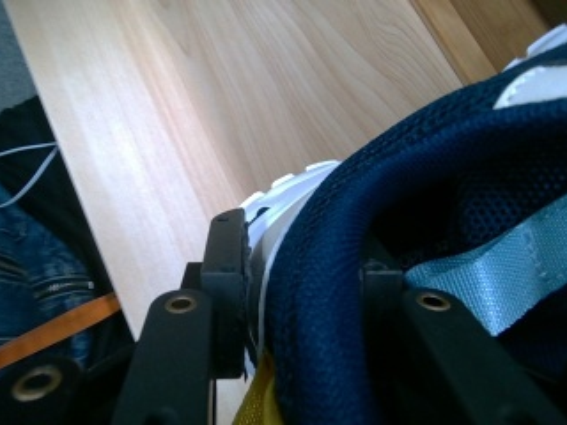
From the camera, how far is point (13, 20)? 312 millimeters
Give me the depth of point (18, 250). 303 millimeters
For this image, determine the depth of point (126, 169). 292 millimeters
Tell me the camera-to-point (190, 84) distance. 305 millimeters
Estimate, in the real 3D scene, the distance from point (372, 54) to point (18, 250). 332 millimeters
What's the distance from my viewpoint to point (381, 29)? 315 millimeters
